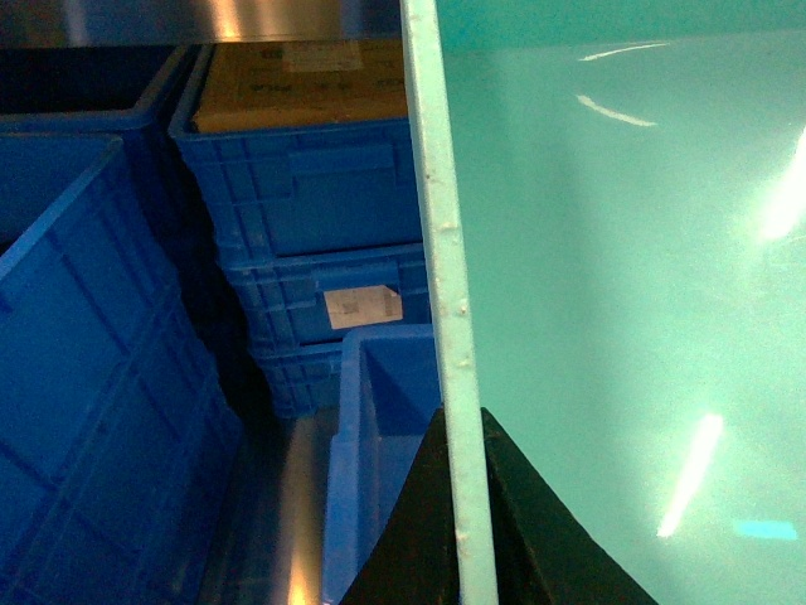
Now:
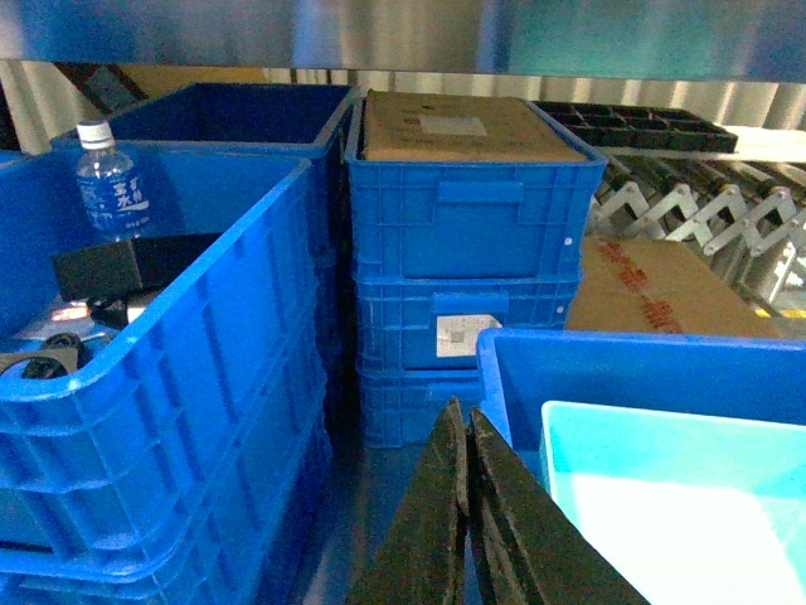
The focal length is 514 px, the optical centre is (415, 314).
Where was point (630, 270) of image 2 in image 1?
hidden
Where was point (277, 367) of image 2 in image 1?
[124, 392]
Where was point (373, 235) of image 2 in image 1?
[227, 215]
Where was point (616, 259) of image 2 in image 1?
hidden
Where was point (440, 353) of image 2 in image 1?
[335, 326]
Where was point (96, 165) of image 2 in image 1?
out of view
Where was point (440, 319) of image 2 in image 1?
[327, 294]
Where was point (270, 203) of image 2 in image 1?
[52, 224]
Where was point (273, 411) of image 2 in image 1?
[131, 436]
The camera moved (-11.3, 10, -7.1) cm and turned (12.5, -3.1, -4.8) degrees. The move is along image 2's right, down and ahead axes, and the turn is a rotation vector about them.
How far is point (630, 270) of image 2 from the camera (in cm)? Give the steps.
Same point in image 1: hidden, so can't triangulate
Estimated depth ≈ 101.1 cm
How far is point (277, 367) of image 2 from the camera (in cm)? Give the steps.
Same point in image 1: (124, 392)
Lens distortion: small
With the camera's turn undone = (124, 392) rotated by (-12.5, 3.1, 4.8) degrees = (135, 483)
Shift in x = 135 − 277 = -142 px
Pixels from centre = 135 − 415 = -280 px
Depth = (focal length × move right − pixels from centre × move ahead) / shift = (514 × (-11.3) − (-280) × (-7.1)) / (-142) = (-5808.2 − 1988) / (-142) = -7796.2 / (-142) = 54.9 cm
